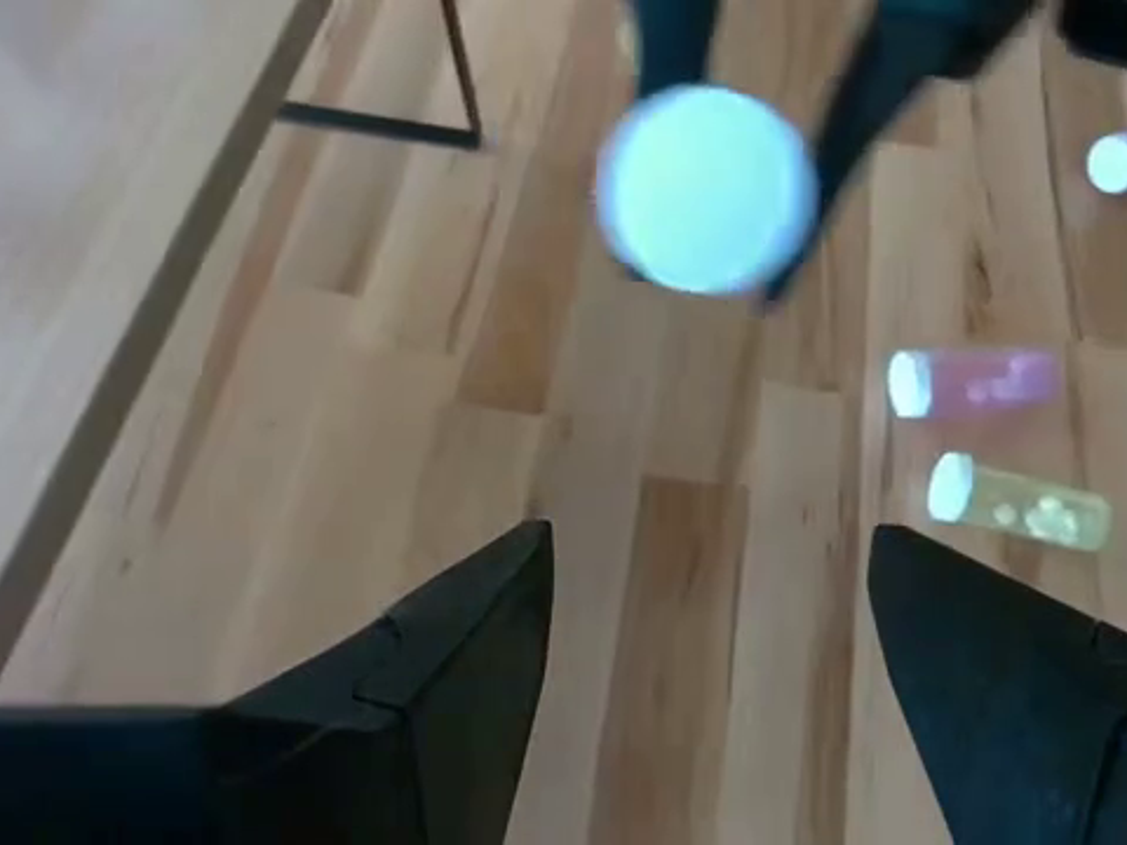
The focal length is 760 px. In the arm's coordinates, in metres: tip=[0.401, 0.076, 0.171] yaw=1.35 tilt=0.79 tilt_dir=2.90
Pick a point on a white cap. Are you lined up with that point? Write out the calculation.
White cap: at (707, 172)
Going straight down, the gripper lands at: (679, 693)
Error right in the picture ≈ -0.005 m, ignoring height (the point only appears right of the landing spot because of the viewpoint)
Error up in the picture ≈ 0.044 m
Picture right, in the arm's axes = (cos(yaw), sin(yaw)) = (cos(1.35), sin(1.35)) = (0.219, 0.976)
Picture up, in the arm's axes = (-sin(yaw), cos(yaw)) = (-0.976, 0.219)
Move = error right * picture right + error up * picture up = -0.005 * (0.219, 0.976) + 0.044 * (-0.976, 0.219) = (-0.044, 0.005) m
Target = tip + move = (0.401, 0.076) + (-0.044, 0.005) = (0.357, 0.081) m
Distance to move = sqrt((-0.044)^2 + 0.005^2) = 0.044 m
Lined up (within 0.02 m)? 0.044 >= 0.02, so no
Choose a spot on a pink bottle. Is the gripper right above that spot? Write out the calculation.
Pink bottle: at (947, 383)
Going straight down, the gripper lands at: (679, 693)
Error right in the picture ≈ 0.108 m
Error up in the picture ≈ 0.117 m
Picture right, in the arm's axes = (cos(yaw), sin(yaw)) = (cos(1.35), sin(1.35)) = (0.219, 0.976)
Picture up, in the arm's axes = (-sin(yaw), cos(yaw)) = (-0.976, 0.219)
Move = error right * picture right + error up * picture up = 0.108 * (0.219, 0.976) + 0.117 * (-0.976, 0.219) = (-0.091, 0.131) m
Target = tip + move = (0.401, 0.076) + (-0.091, 0.131) = (0.310, 0.207) m
Distance to move = sqrt((-0.091)^2 + 0.131^2) = 0.160 m
Lined up (within 0.02 m)? 0.160 >= 0.02, so no
